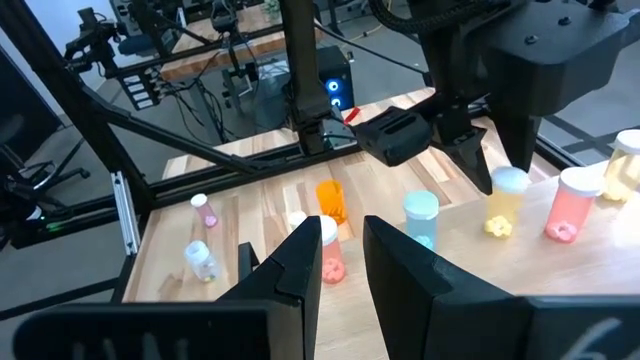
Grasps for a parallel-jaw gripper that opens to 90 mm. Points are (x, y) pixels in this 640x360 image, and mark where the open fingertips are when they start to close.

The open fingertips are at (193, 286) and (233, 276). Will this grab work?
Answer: No

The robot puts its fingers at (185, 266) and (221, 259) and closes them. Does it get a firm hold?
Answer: Yes

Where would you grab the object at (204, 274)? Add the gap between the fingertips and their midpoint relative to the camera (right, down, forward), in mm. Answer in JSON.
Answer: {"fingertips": [[186, 273], [218, 251]], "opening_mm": 53, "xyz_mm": [-173, 127, 487]}

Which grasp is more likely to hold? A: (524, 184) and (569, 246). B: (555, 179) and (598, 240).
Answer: B

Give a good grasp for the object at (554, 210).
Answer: [[535, 196], [608, 218]]

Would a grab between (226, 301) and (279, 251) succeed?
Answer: Yes

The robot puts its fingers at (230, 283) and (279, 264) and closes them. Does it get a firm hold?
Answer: Yes

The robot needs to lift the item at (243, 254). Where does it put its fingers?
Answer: [[238, 280], [272, 271]]

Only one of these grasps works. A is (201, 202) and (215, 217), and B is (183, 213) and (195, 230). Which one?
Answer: A

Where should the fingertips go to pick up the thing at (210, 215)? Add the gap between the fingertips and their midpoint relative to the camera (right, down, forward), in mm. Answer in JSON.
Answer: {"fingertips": [[198, 223], [211, 199]], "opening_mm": 57, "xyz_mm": [-201, 60, 582]}

